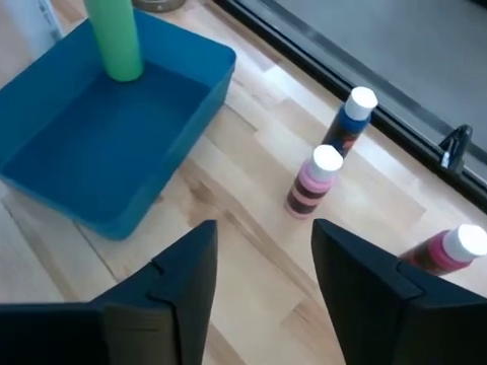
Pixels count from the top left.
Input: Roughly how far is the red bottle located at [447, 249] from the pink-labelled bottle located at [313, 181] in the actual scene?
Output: Straight line: 12.4cm.
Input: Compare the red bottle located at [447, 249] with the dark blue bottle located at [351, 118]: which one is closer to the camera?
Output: Pretty sure it's the red bottle.
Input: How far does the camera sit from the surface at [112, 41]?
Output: The depth is 38.1cm.
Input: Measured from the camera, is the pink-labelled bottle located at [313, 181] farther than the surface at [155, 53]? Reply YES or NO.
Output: NO
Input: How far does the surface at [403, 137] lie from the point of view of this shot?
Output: Somewhere near 41.8cm.
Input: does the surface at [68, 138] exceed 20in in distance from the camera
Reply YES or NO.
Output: NO
